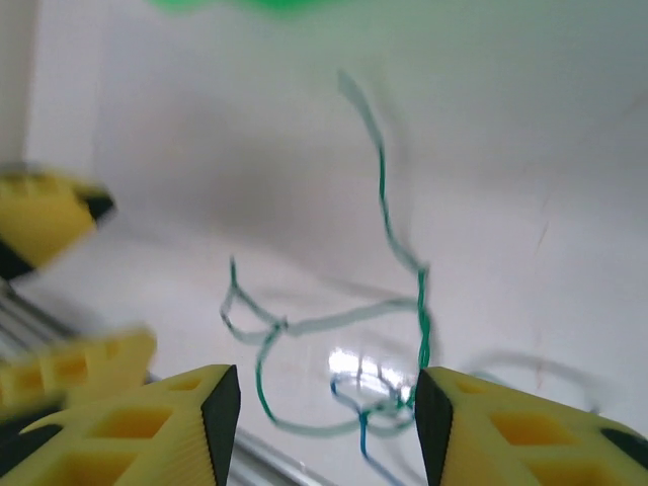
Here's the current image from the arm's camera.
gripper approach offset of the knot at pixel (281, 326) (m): 0.17
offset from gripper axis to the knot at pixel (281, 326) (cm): 3 left / 12 down
